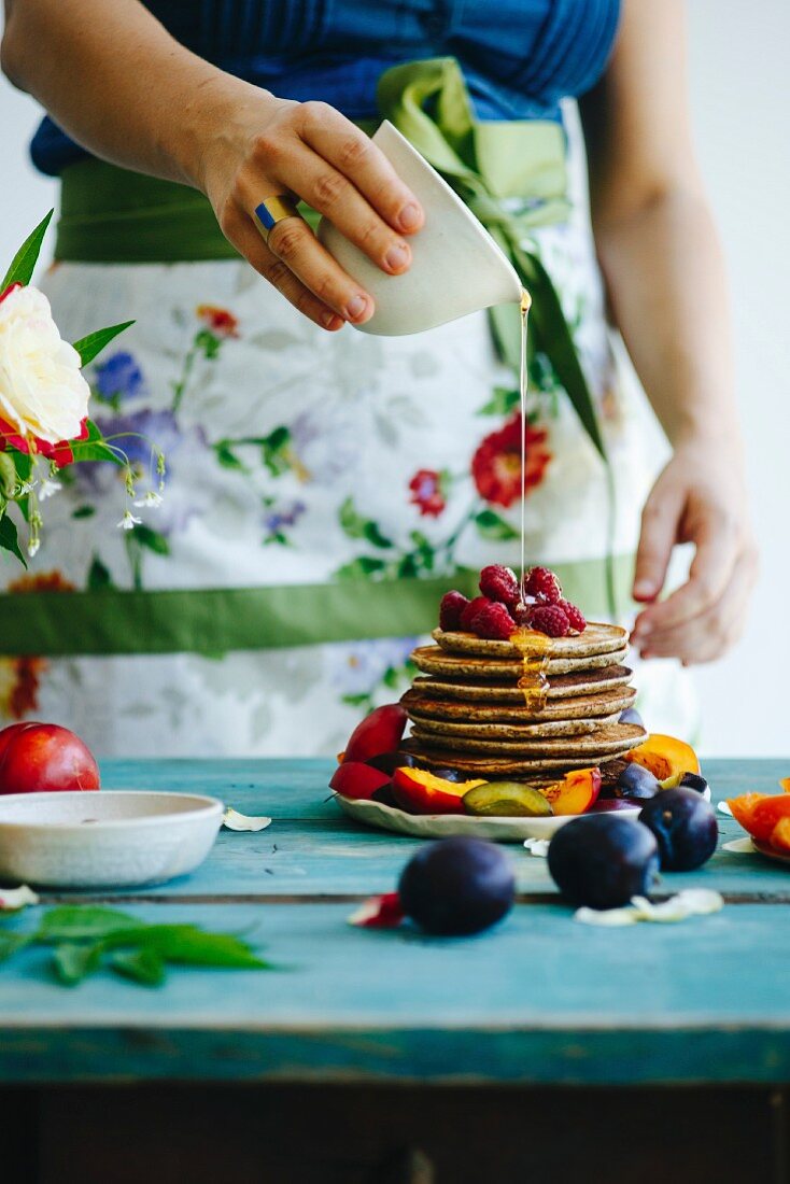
- Let me know the length of the pancake @ column 541, row 745.
a: 12 cm
b: 5 cm
c: 8 cm
- a
- Let me know the length of the honey stream.
a: 33 cm
b: 50 cm
c: 78 cm
d: 21 cm
- d
- So how far away from us is the honey stream in this picture?
a: 216 cm
b: 862 cm
c: 431 cm
d: 108 cm
- d
- I need the width of the whole plum @ column 457, row 886.
a: 3 cm
b: 5 cm
- b
